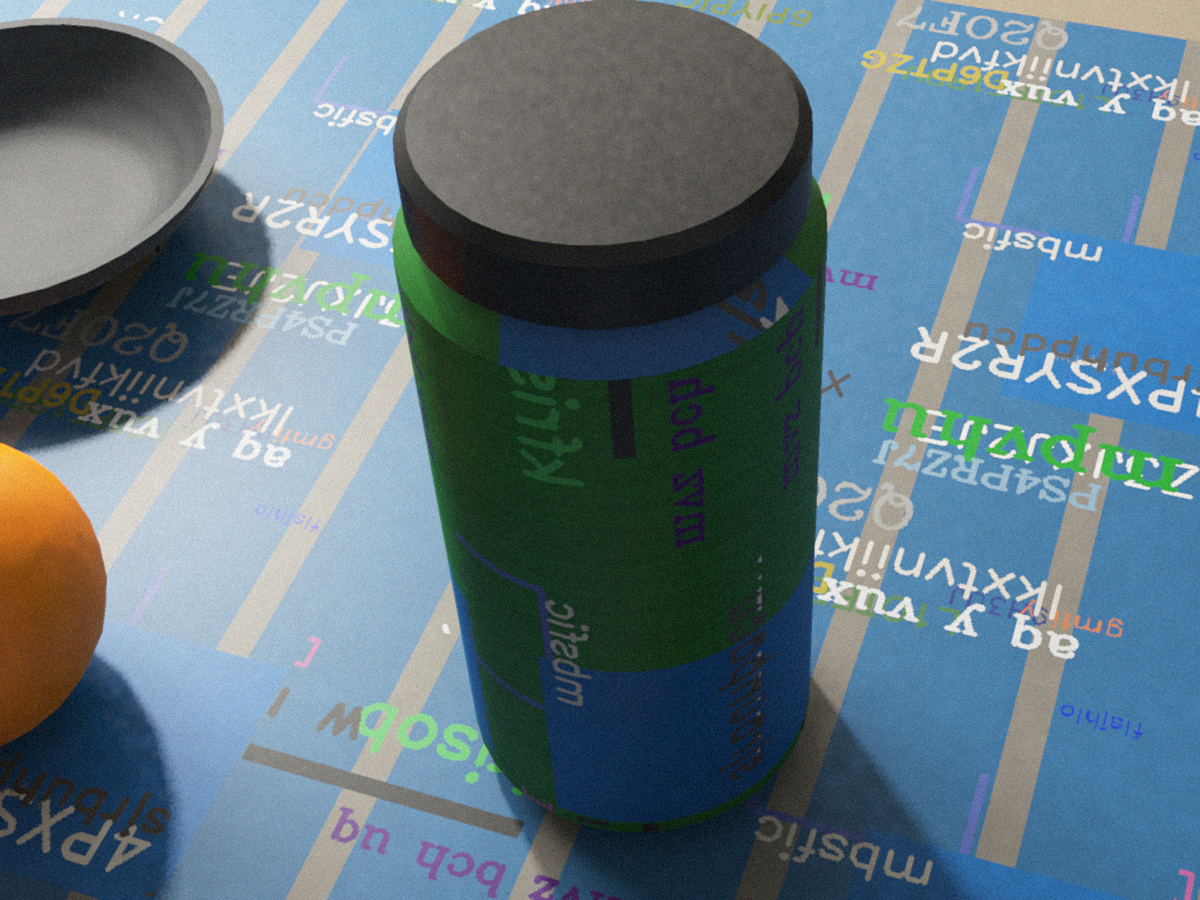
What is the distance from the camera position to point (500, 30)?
0.278m

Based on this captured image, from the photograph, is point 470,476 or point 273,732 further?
point 273,732

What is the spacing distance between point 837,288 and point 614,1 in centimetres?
17.2

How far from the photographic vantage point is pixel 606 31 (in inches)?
10.90

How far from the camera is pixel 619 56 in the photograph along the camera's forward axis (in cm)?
27.3

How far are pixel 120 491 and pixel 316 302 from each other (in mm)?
68

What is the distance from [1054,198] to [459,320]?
23.7 cm

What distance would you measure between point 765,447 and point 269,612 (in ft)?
0.476

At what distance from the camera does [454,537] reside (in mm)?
307

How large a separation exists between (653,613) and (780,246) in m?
0.066

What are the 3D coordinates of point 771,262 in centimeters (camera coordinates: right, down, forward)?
(2.3, -2.5, 25.9)

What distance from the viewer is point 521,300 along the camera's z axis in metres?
0.253

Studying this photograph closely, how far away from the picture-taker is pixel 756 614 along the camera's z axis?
12.10 inches

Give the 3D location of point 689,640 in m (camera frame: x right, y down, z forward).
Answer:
(0.014, 0.030, 0.303)

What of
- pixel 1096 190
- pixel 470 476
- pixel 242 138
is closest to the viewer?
pixel 470 476

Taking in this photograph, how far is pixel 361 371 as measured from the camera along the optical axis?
0.433 metres

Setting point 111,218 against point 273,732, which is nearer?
point 273,732

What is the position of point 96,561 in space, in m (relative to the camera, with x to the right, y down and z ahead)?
(-0.094, 0.021, 0.358)

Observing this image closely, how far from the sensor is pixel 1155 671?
36.6 cm

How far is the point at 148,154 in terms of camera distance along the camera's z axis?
1.578 ft

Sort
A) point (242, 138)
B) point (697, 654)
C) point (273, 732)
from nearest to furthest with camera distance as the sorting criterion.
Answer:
point (697, 654)
point (273, 732)
point (242, 138)

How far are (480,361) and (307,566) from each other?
0.145m

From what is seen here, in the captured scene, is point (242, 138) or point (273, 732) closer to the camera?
point (273, 732)
